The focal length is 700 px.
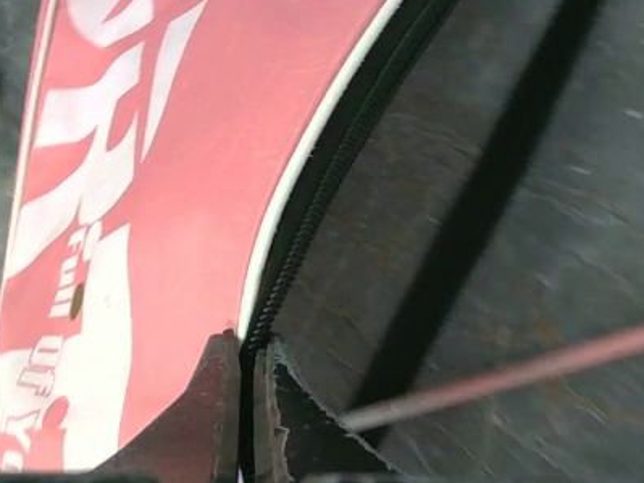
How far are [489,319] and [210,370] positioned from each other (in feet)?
0.613

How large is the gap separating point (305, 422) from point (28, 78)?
12.48 inches

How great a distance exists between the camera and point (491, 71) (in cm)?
28.6

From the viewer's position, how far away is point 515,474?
27.6cm

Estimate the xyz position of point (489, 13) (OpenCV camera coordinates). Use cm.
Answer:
(6.6, -9.0, 28.7)

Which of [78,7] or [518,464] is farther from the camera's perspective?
[78,7]

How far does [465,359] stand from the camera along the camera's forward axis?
0.283 metres

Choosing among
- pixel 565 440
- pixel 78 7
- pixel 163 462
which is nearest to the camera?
pixel 163 462

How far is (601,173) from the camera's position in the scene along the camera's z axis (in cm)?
27.3

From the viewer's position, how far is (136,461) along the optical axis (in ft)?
0.262

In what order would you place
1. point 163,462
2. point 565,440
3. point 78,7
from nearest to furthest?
point 163,462 < point 565,440 < point 78,7

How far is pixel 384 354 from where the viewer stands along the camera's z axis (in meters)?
0.292

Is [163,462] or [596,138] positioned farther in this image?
[596,138]

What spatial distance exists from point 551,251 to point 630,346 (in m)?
0.045

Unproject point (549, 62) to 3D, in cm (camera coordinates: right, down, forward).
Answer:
(8.7, -6.9, 28.0)

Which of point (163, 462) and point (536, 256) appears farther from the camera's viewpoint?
point (536, 256)

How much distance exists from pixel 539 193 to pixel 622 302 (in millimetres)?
51

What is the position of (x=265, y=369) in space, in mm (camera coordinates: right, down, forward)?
(-10, 22, 117)

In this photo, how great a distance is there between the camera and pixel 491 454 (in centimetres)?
27.9

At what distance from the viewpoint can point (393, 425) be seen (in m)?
0.290

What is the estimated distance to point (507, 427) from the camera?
10.93 inches

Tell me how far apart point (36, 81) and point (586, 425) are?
0.931 ft

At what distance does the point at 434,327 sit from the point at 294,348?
0.061 metres
